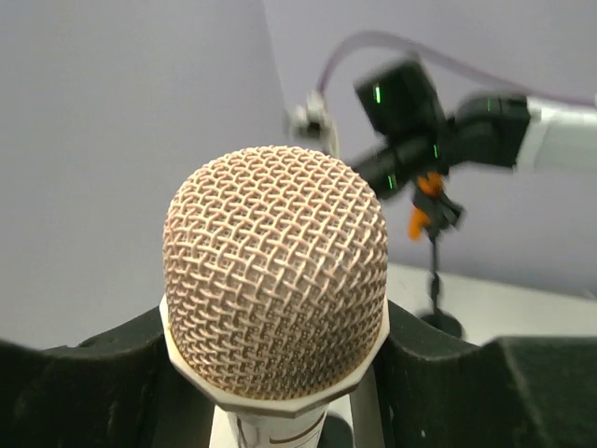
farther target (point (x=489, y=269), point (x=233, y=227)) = Point (x=489, y=269)
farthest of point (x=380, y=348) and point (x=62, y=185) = Point (x=62, y=185)
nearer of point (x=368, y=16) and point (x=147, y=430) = Point (x=147, y=430)
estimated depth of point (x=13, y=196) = 449 mm
